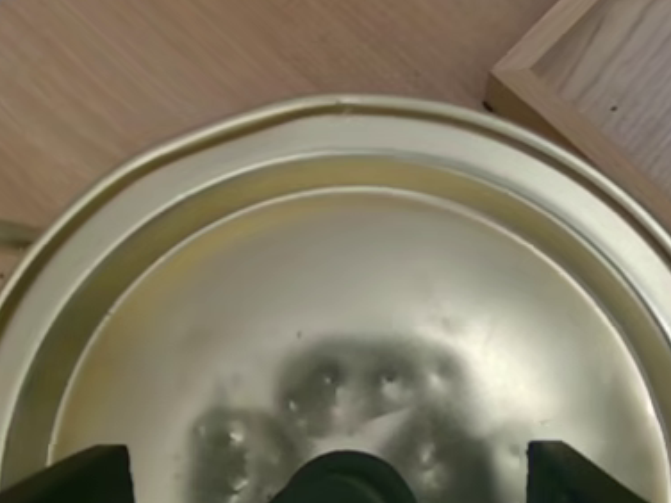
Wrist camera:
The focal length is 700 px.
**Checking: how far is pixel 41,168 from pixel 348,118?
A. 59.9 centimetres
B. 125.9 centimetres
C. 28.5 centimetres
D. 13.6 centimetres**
D. 13.6 centimetres

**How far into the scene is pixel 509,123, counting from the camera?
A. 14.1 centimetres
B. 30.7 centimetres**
A. 14.1 centimetres

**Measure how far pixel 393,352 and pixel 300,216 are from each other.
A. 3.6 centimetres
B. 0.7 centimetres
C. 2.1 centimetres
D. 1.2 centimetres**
A. 3.6 centimetres

